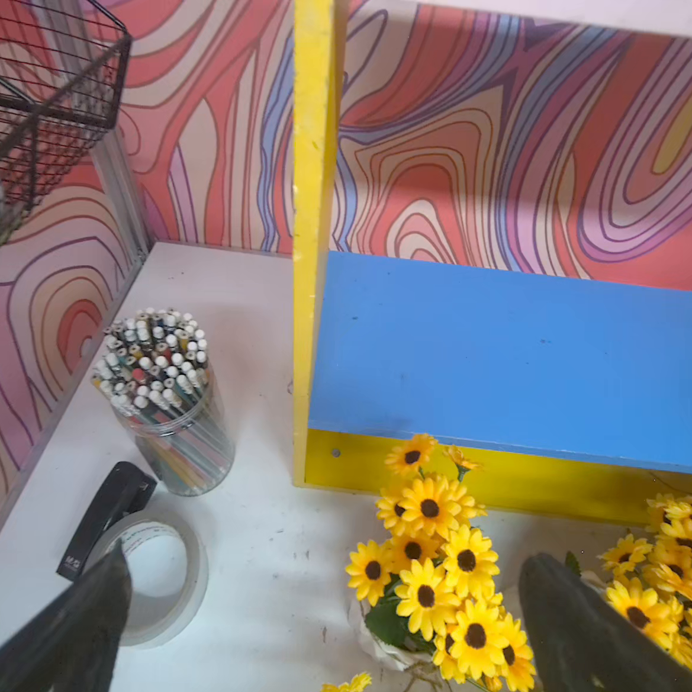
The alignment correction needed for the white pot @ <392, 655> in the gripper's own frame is 5.2 cm right and 23.3 cm down.
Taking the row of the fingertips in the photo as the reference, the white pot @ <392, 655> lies below it.
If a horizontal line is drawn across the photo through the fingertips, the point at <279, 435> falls above it.
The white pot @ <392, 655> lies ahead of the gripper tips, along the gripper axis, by 10.4 cm.
